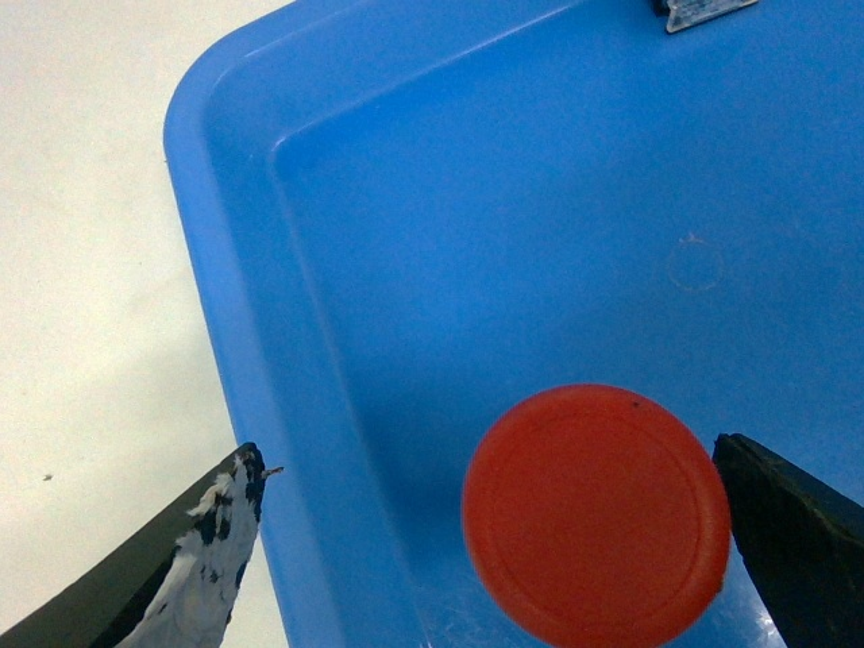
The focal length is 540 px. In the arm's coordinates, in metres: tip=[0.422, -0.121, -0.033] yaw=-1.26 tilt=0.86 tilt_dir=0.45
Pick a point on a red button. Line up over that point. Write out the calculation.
Red button: at (597, 513)
Going straight down, the gripper lands at: (490, 461)
Error right in the image: about 0.017 m
Error up in the image: about -0.010 m
Image right, in the arm's axes = (cos(yaw), sin(yaw)) = (cos(-1.26), sin(-1.26)) = (0.306, -0.952)
Image up, in the arm's axes = (-sin(yaw), cos(yaw)) = (0.952, 0.306)
Move = error right * image right + error up * image up = 0.017 * (0.306, -0.952) + (-0.010) * (0.952, 0.306) = (-0.004, -0.019) m
Goal = tip + move = (0.422, -0.121) + (-0.004, -0.019) = (0.418, -0.140) m
Length of the move = sqrt((-0.004)^2 + (-0.019)^2) = 0.019 m
Lined up before moving (within 0.02 m)? 0.019 < 0.02, so yes
